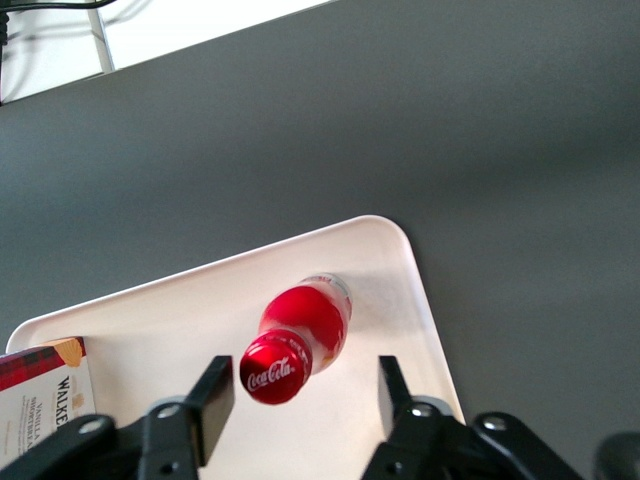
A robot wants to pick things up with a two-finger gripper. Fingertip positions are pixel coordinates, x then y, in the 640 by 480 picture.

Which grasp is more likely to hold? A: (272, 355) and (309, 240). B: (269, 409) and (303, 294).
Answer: B

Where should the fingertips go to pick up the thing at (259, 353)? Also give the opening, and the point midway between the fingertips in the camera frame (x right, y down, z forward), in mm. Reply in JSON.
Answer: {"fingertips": [[241, 323], [329, 383]], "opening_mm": 50, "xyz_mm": [-19, 53, 182]}

